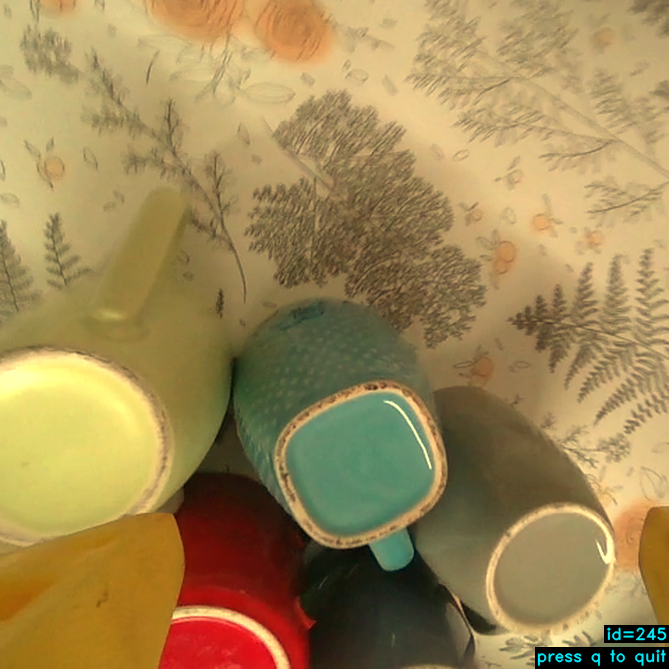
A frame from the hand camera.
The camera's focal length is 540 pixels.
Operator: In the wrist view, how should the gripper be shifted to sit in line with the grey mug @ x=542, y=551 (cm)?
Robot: right by 4.8 centimeters, then down by 7.8 centimeters
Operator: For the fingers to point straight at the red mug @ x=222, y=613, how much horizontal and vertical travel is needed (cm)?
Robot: left by 6.1 centimeters, then down by 9.0 centimeters
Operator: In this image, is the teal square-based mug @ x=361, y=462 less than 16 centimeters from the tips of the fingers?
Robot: yes
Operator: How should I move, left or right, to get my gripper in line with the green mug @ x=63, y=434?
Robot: left
